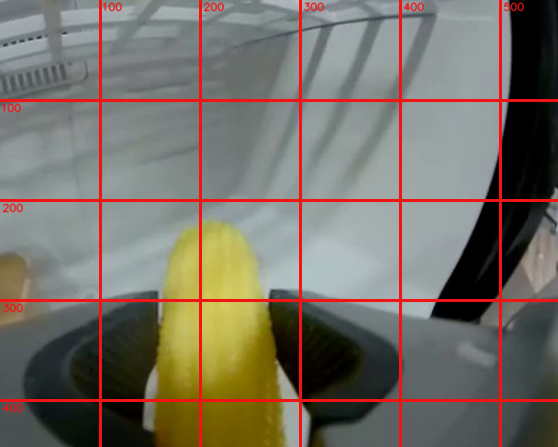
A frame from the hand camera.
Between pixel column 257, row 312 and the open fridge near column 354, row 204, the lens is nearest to pixel column 257, row 312.
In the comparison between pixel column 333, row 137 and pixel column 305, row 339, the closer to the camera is pixel column 305, row 339.
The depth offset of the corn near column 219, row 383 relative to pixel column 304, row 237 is -11.0cm.
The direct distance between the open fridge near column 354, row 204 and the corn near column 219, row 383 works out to 13.6cm.
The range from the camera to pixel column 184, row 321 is 10.1cm.
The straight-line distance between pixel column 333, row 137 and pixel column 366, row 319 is 11.3cm.
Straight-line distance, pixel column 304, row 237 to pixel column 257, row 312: 10.1cm.
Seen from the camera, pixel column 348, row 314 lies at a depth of 9.4cm.
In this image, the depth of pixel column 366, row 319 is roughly 8.7cm.
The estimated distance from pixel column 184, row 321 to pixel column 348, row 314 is 7.3cm.
